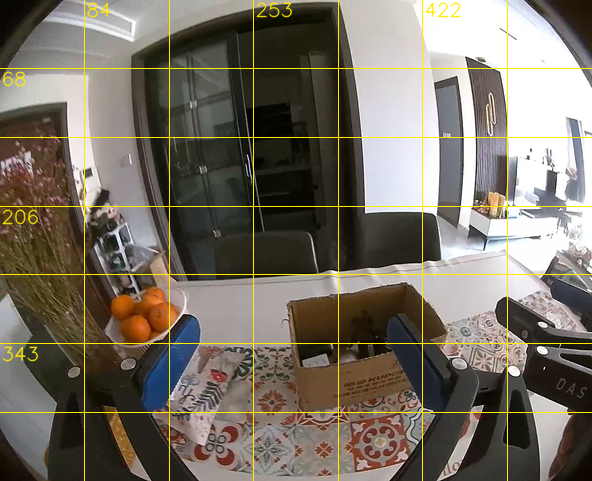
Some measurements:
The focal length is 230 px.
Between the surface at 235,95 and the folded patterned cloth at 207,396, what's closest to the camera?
Pretty sure it's the folded patterned cloth at 207,396.
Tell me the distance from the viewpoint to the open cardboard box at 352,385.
Close to 288mm.
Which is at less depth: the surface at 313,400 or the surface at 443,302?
The surface at 313,400, it seems.
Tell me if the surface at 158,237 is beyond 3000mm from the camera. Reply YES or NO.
NO
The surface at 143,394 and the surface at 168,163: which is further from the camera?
The surface at 168,163 is further.
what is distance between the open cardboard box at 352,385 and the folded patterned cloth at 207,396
Roughly 250mm in a straight line.
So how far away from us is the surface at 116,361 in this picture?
I'd estimate 348mm.
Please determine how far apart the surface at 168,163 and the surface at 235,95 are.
approx 705mm
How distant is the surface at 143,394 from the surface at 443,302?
Roughly 659mm.
